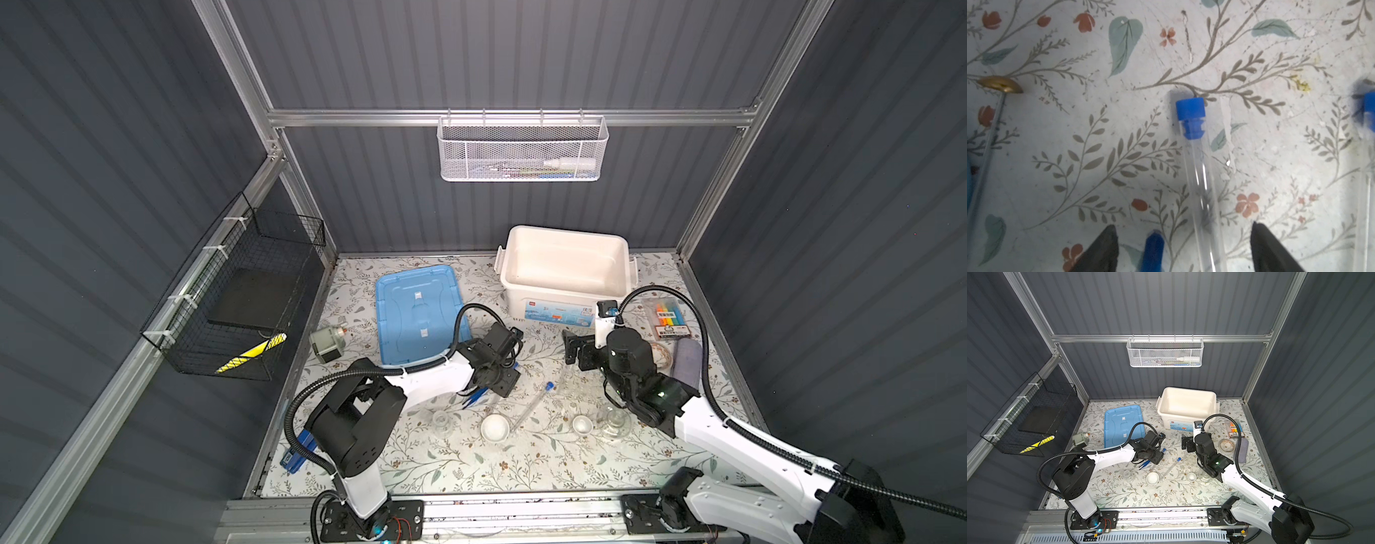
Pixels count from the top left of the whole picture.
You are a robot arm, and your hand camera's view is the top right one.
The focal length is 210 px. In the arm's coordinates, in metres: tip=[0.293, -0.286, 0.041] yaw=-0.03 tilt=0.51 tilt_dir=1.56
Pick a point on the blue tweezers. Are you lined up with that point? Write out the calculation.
Blue tweezers: at (1152, 263)
Going straight down, the gripper lands at: (1183, 212)
Gap right in the picture ≈ -0.017 m
Gap up in the picture ≈ -0.025 m
Picture right, in the arm's axes = (cos(yaw), sin(yaw)) = (cos(-0.03), sin(-0.03)) = (1.000, -0.030)
Picture up, in the arm's axes = (-sin(yaw), cos(yaw)) = (0.030, 1.000)
Move = gap right × picture right + gap up × picture up = -0.017 × (1.000, -0.030) + (-0.025) × (0.030, 1.000) = (-0.018, -0.024) m
Target = tip + move = (0.293, -0.286) + (-0.018, -0.024) = (0.275, -0.310) m
Length of the move = √((-0.018)² + (-0.024)²) = 0.030 m
Lined up (within 0.02 m)? 0.030 ≥ 0.02, so no
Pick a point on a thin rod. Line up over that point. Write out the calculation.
Thin rod: at (982, 171)
Going straight down, the gripper lands at: (1183, 212)
Gap right in the picture ≈ -0.116 m
Gap up in the picture ≈ 0.023 m
Picture right, in the arm's axes = (cos(yaw), sin(yaw)) = (cos(-0.03), sin(-0.03)) = (1.000, -0.030)
Picture up, in the arm's axes = (-sin(yaw), cos(yaw)) = (0.030, 1.000)
Move = gap right × picture right + gap up × picture up = -0.116 × (1.000, -0.030) + 0.023 × (0.030, 1.000) = (-0.115, 0.026) m
Target = tip + move = (0.293, -0.286) + (-0.115, 0.026) = (0.178, -0.260) m
Length of the move = √((-0.115)² + 0.026²) = 0.118 m
Already lined up (within 0.02 m)? 0.118 ≥ 0.02, so no
